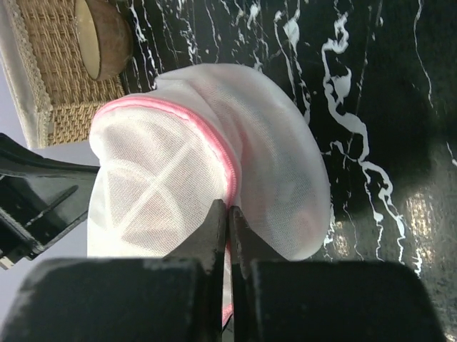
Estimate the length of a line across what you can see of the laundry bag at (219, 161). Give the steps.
True size ≈ 13.4 cm
Endpoints: (99, 159), (323, 163)
Size in the image = √((323 - 99)² + (163 - 159)²) = 224 px
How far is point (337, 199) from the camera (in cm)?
22.6
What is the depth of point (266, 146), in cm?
16.5
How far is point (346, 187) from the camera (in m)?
0.216
